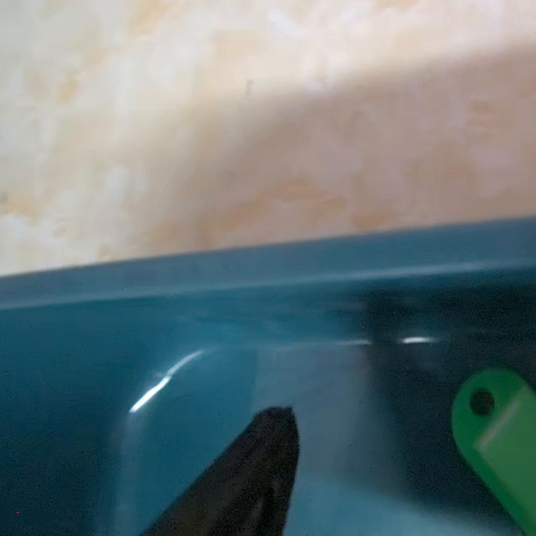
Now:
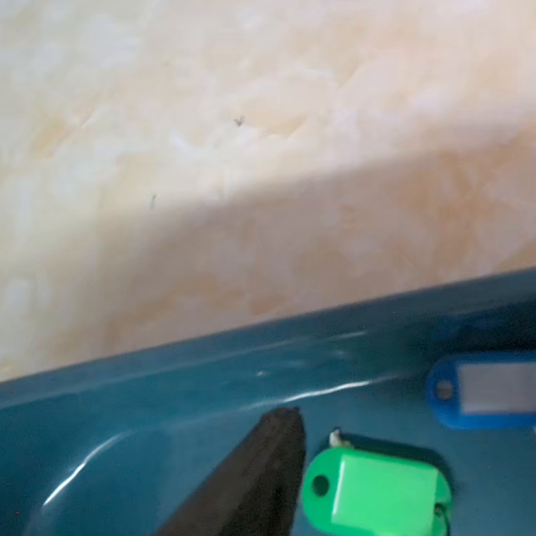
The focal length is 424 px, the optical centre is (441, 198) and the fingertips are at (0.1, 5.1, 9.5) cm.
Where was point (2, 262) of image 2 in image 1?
[103, 145]
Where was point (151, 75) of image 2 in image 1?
out of view
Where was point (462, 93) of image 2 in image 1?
out of view
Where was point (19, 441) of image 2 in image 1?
[97, 339]
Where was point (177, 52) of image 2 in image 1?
out of view
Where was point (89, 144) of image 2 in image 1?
[185, 20]
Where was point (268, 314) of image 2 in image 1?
[375, 232]
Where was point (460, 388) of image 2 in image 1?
out of view
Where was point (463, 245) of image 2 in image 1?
out of view
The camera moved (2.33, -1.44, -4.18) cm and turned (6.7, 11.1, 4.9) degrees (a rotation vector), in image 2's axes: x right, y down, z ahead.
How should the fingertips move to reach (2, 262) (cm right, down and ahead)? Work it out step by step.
Match in image 1: (103, 145)
Lens distortion: small
Corrected for the turn = (103, 145) rotated by (-6.7, -11.1, -4.9) degrees = (-58, 228)
Parallax in x = -58 - 2 = -60 px
Pixels from centre = -58 - 441 = -499 px
Depth = (focal length · move right - pixels from centre · move ahead) / parallax = (424 · 2.33 - (-499) · (-4.18)) / (-60) = (987.92 - 2085.82) / (-60) = -1097.9 / (-60) = 18.3 cm
Right of the camera ≈ -19.1 cm
Down from the camera ≈ 2.6 cm
From the fingertips = (right, down, depth) - fingertips = (-19.1, 2.6, 18.3) - (0.1, 5.1, 9.5) = (-19.2, -2.5, 8.8) cm
Between the fingers? no
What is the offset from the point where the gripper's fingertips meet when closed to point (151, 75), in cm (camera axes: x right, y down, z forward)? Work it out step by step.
Match in image 1: out of view, so can't triangulate
Depth by eye ≈ 20.2 cm
Right of the camera ≈ -13.9 cm
Down from the camera ≈ -5.5 cm
From the fingertips = (right, down, depth) - fingertips = (-13.9, -5.5, 20.2) - (0.1, 5.1, 9.5) = (-14.0, -10.6, 10.7) cm
Between the fingers? no
